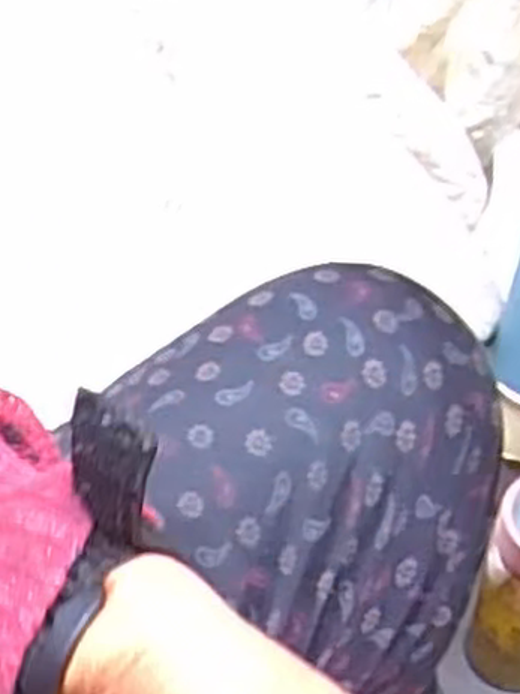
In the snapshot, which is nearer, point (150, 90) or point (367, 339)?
point (367, 339)

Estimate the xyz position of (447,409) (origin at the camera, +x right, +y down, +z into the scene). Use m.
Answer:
(0.064, 0.022, 0.376)

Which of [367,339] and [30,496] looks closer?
[30,496]

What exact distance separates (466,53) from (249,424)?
1.975 ft

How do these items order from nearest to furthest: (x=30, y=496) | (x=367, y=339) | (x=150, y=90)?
1. (x=30, y=496)
2. (x=367, y=339)
3. (x=150, y=90)

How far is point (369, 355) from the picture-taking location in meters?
0.37

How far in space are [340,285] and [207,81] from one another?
57.8 cm

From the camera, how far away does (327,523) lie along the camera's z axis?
1.196 feet

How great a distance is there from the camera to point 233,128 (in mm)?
925

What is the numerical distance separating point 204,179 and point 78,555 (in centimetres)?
71.7

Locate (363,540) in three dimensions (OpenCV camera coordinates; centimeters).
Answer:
(3.6, 6.7, 37.0)

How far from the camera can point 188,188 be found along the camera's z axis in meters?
0.94

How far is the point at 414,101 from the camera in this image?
34.13 inches

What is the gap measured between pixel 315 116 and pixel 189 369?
0.54 metres

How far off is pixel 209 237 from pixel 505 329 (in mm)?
299

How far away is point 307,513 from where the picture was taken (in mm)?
362

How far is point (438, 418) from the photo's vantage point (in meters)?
0.37

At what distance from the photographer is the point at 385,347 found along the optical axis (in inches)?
14.72

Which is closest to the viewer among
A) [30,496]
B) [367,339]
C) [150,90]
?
[30,496]

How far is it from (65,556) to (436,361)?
188 mm

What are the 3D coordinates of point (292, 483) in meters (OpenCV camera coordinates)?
(0.011, 0.046, 0.362)

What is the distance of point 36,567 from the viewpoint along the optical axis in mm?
221
